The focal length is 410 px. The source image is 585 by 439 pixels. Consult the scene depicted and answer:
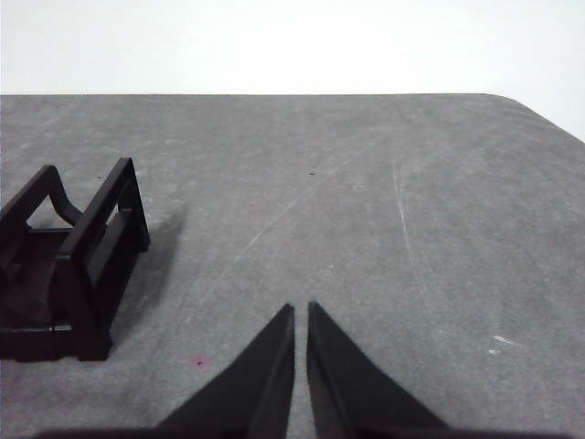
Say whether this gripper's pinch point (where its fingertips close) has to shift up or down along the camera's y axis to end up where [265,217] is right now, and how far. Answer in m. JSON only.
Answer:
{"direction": "up", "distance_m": 0.031}

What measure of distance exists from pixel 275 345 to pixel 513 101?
73.8 cm

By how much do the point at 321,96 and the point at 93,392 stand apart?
0.571 metres

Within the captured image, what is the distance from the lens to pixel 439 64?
660 mm

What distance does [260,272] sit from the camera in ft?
1.037

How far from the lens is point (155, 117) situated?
1.922 ft

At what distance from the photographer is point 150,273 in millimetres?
312

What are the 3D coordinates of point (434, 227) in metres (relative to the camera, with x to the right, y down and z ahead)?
(0.121, 0.008, 0.371)

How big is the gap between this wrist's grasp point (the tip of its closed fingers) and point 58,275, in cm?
15.2

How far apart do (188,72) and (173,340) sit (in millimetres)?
510

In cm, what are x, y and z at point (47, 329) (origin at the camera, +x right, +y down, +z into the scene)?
(-14.4, 6.4, 23.7)

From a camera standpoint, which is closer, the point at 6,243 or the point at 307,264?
the point at 6,243

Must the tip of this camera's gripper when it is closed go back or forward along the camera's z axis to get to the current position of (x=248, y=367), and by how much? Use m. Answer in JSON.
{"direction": "back", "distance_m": 0.039}

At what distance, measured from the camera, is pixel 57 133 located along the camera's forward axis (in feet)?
1.733

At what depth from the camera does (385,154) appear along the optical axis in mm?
501

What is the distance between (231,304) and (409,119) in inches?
16.98

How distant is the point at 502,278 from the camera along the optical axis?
31.5cm

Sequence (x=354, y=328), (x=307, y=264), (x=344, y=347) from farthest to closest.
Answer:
(x=307, y=264), (x=354, y=328), (x=344, y=347)

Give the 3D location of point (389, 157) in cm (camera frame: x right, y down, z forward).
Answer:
(10.7, -7.2, 49.1)

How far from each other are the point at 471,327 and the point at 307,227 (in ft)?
0.510

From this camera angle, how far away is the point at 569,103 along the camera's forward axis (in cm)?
69.7

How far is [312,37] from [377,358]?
0.527m

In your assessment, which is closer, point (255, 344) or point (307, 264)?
point (255, 344)

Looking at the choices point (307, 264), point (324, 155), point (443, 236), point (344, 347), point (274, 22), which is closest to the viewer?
point (344, 347)

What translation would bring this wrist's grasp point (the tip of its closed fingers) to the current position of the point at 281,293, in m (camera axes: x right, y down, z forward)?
(-0.014, 0.024, 0.174)

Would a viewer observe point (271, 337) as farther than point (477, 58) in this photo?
No

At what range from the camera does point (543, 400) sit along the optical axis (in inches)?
9.06
